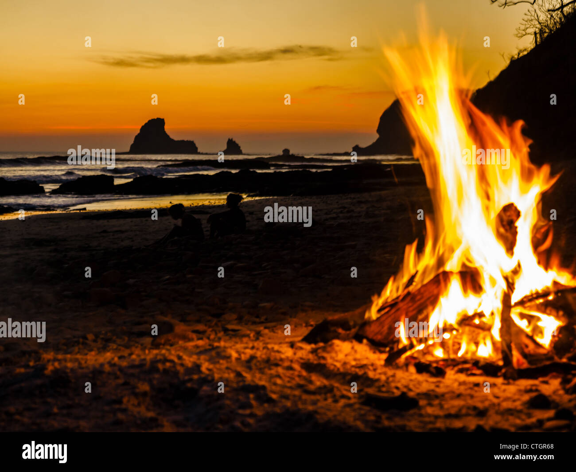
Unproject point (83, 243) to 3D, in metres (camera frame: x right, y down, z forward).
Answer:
(-4.53, 0.16, 11.89)

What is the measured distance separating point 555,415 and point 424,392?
0.88 m

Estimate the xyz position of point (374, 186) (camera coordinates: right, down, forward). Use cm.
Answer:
(448, -256, 2789)

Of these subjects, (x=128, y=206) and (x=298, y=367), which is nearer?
(x=298, y=367)

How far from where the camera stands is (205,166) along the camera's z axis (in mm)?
70062

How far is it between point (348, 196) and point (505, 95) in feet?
34.1

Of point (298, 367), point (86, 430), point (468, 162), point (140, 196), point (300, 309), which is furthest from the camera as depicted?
point (140, 196)

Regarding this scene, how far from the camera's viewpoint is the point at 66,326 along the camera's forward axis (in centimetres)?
582

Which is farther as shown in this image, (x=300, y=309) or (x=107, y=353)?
(x=300, y=309)

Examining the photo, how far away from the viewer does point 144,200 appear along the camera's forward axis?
25.4 metres

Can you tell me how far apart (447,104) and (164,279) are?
486 centimetres

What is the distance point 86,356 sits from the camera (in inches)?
187

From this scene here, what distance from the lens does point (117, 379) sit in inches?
164

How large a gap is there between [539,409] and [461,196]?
2256mm

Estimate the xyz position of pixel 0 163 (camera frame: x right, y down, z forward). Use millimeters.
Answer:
(-30157, -7615, 56188)

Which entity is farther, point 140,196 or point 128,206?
point 140,196

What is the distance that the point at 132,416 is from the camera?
3637 mm

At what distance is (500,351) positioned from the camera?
180 inches

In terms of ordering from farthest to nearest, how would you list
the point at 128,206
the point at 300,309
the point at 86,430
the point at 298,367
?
the point at 128,206, the point at 300,309, the point at 298,367, the point at 86,430

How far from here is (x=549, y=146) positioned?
39.3 ft

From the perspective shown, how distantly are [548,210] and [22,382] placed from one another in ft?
29.3

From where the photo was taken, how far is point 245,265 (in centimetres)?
877

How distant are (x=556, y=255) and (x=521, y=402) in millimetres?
2079
